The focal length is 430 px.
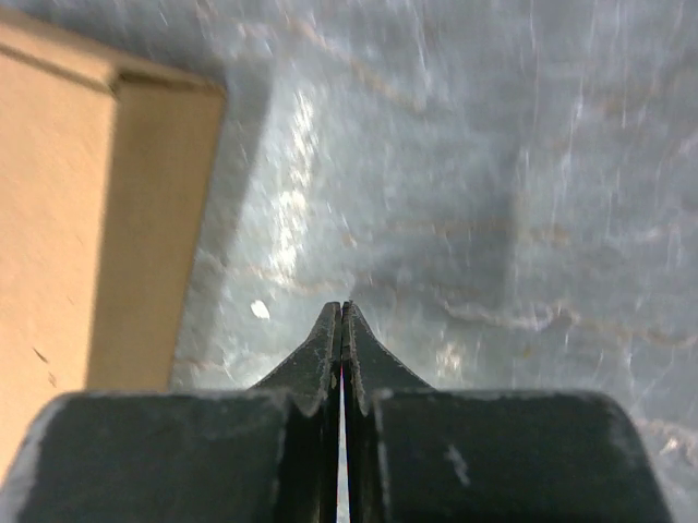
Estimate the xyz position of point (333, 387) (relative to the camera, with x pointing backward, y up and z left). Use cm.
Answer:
(-8.3, -2.4, 0.3)

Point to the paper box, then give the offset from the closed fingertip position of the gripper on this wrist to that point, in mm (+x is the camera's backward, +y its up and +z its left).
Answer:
(76, 207), offset (35, 33, 71)

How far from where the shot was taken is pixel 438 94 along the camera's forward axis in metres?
0.132

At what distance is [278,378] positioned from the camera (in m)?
0.085

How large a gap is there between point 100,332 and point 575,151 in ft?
0.510

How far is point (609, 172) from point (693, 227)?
3.0 centimetres

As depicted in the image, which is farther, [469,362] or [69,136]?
[469,362]

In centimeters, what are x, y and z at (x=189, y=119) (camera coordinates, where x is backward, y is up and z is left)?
(-13.2, 4.5, 4.9)

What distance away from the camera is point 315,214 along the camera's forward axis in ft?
0.507

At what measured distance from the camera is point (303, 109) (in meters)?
0.144

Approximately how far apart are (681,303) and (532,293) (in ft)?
0.145

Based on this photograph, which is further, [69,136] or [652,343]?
[652,343]

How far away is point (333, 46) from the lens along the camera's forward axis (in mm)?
135

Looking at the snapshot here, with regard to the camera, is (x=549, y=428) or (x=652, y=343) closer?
(x=549, y=428)

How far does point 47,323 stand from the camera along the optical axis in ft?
0.430

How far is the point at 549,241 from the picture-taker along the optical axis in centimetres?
13.7

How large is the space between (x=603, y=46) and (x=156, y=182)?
13.5cm

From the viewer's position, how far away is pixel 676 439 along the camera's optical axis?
14.7cm
